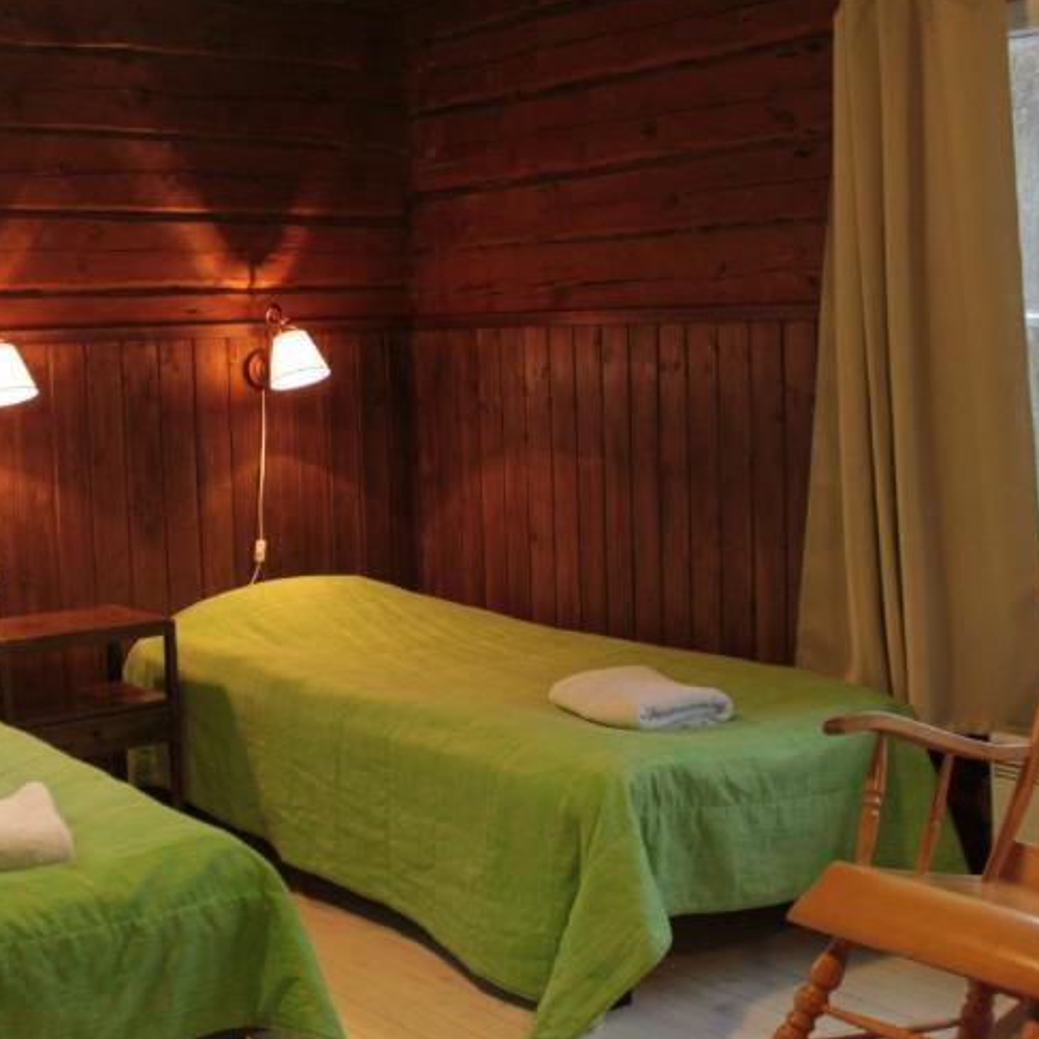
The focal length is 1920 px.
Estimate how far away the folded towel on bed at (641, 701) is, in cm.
397.9
